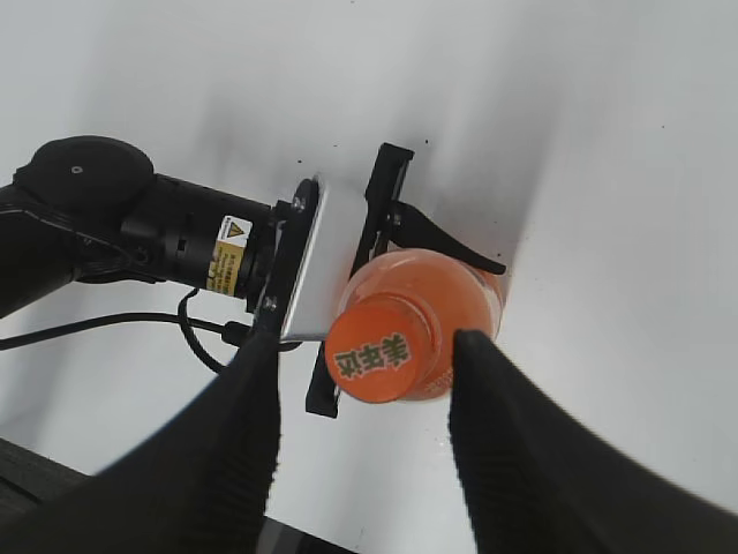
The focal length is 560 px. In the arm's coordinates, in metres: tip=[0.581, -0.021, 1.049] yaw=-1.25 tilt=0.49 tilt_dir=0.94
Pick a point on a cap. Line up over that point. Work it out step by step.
Cap: at (385, 350)
Spot straight below the gripper: (398, 348)
Offset right in the picture ≈ -0.003 m
Offset up in the picture ≈ 0.000 m
Picture right, in the arm's axes = (cos(yaw), sin(yaw)) = (cos(-1.25), sin(-1.25)) = (0.315, -0.949)
Picture up, in the arm's axes = (-sin(yaw), cos(yaw)) = (0.949, 0.315)
Move = offset right · picture right + offset up · picture up = -0.003 · (0.315, -0.949) + 0.000 · (0.949, 0.315) = (-0.001, 0.003) m
New position = tip + move = (0.581, -0.021) + (-0.001, 0.003) = (0.580, -0.018) m
Distance to move = √((-0.001)² + 0.003²) = 0.003 m
Lined up before the move (within 0.02 m)? 0.003 < 0.02, so yes
